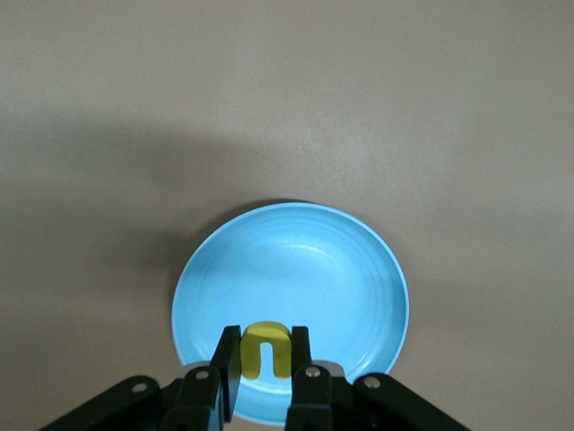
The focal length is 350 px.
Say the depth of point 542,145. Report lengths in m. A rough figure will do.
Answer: 0.31 m
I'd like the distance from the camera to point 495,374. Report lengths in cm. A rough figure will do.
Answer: 34 cm
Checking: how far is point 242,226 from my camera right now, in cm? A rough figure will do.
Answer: 28 cm
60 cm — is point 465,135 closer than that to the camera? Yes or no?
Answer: yes
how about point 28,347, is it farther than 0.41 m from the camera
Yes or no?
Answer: no
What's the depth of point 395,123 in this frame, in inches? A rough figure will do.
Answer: 12 in
